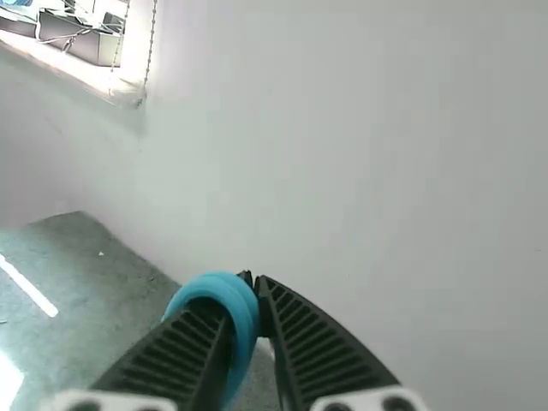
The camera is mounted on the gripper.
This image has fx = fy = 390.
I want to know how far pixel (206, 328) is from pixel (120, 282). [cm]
53.4 cm

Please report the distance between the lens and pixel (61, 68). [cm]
62.3 cm

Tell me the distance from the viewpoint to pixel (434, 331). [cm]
41.6 cm

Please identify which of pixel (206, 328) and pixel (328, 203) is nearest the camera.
Pixel (206, 328)

